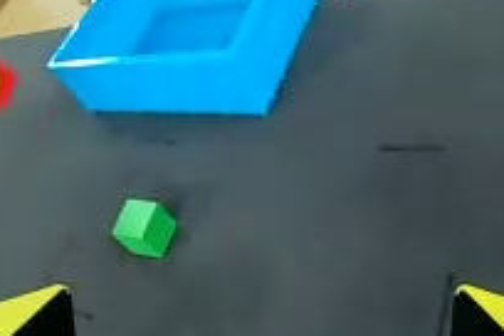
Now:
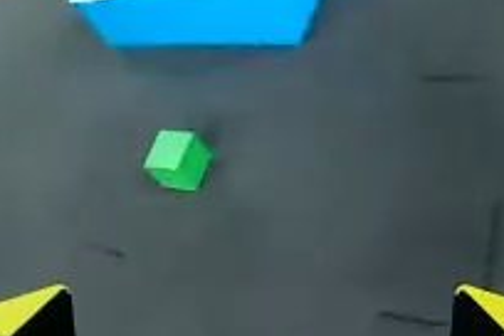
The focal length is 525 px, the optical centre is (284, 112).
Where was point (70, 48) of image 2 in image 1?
[47, 112]
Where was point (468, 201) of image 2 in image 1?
[424, 272]
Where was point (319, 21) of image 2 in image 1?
[287, 89]
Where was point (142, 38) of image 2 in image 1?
[117, 103]
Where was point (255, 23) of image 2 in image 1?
[223, 92]
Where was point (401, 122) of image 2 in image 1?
[362, 192]
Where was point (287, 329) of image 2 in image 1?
out of view
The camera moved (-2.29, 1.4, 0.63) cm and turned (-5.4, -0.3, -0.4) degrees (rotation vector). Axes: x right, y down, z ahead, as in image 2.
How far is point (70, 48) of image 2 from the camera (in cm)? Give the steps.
Match in image 1: (47, 112)
Lens distortion: too large to triangulate
Depth ~ 53.9 cm
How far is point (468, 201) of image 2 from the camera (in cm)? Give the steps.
Match in image 1: (424, 272)
Lens distortion: too large to triangulate
Depth ~ 27.8 cm
